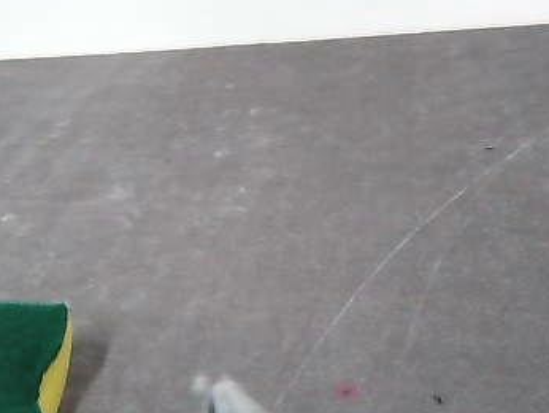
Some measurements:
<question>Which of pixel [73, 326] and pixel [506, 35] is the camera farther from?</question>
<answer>pixel [506, 35]</answer>
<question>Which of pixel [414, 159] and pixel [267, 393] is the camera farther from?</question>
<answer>pixel [414, 159]</answer>
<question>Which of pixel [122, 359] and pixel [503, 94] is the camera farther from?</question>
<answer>pixel [503, 94]</answer>
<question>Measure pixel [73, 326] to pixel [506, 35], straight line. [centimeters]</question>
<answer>53.1 centimeters</answer>
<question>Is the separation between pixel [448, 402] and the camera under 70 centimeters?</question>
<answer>yes</answer>
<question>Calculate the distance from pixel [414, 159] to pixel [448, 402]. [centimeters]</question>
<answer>22.9 centimeters</answer>
